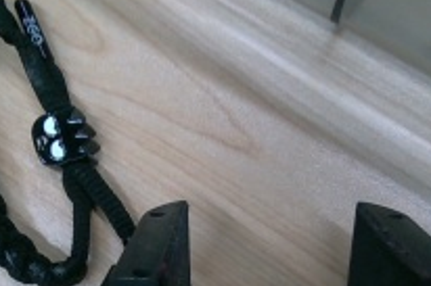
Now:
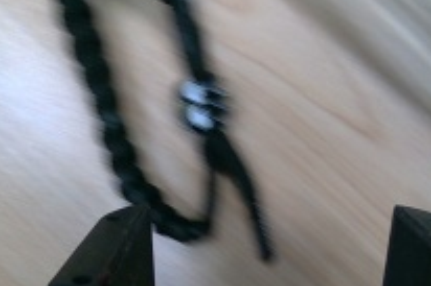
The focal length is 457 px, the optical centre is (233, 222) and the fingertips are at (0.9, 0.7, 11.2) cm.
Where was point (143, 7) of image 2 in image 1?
[5, 60]
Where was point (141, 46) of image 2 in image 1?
[7, 98]
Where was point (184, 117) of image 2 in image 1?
[46, 155]
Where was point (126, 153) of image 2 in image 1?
out of view
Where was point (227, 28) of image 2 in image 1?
[85, 68]
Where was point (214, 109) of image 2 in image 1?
[70, 138]
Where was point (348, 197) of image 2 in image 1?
[234, 218]
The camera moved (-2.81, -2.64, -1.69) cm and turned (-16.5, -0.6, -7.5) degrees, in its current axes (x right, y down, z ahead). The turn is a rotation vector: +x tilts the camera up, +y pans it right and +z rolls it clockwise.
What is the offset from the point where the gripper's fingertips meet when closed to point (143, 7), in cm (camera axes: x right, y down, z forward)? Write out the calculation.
In image 1: (5, 60)
Lens distortion: small
With the camera's turn undone = (5, 60) rotated by (16.5, 0.6, 7.5) degrees = (8, -144)
Disparity in y = -144 - 7 = -151 px
Pixels from centre = -144 - 222 = -366 px
Depth = (focal length × move down - pixels from centre × move ahead) / disparity = (457 × (-2.64) - (-366) × (-1.69)) / (-151) = (-1206.48 - 618.54) / (-151) = -1825.02 / (-151) = 12.1 cm
Right of the camera = (x - centre x) × depth / focal length = (143 - 233) × 12.1 / 457 = -2.4 cm
Down from the camera = (y - centre y) × depth / focal length = (7 - 222) × 12.1 / 457 = -5.7 cm
From the fingertips = (right, down, depth) - fingertips = (-2.4, -5.7, 12.1) - (0.9, 0.7, 11.2) = (-3.3, -6.4, 0.9) cm
Would the fingertips close on that exact spot? no
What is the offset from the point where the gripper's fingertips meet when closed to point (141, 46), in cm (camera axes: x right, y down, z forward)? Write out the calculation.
In image 1: (7, 98)
Lens distortion: small
With the camera's turn undone = (7, 98) rotated by (16.5, 0.6, 7.5) degrees = (11, -93)
Disparity in y = -93 - 46 = -139 px
Pixels from centre = -93 - 222 = -315 px
Depth = (focal length × move down - pixels from centre × move ahead) / disparity = (457 × (-2.64) - (-315) × (-1.69)) / (-139) = (-1206.48 - 532.35) / (-139) = -1738.83 / (-139) = 12.5 cm
Right of the camera = (x - centre x) × depth / focal length = (141 - 233) × 12.5 / 457 = -2.5 cm
Down from the camera = (y - centre y) × depth / focal length = (46 - 222) × 12.5 / 457 = -4.8 cm
From the fingertips = (right, down, depth) - fingertips = (-2.5, -4.8, 12.5) - (0.9, 0.7, 11.2) = (-3.4, -5.5, 1.3) cm
Would the fingertips close on that exact spot? no
